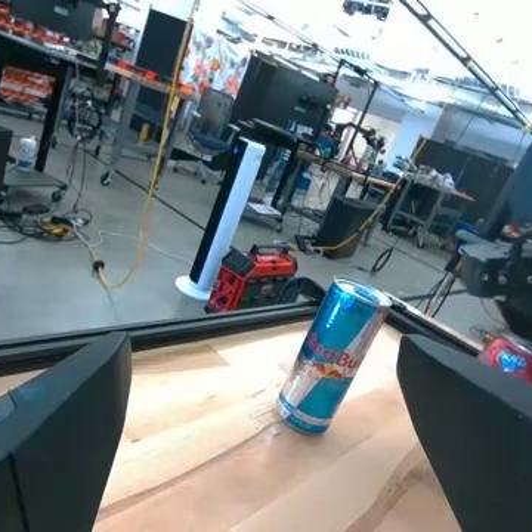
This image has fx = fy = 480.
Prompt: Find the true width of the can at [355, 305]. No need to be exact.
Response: 2 inches

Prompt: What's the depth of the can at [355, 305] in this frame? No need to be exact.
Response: 15 inches

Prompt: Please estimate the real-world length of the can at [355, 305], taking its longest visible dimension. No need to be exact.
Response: 6 inches

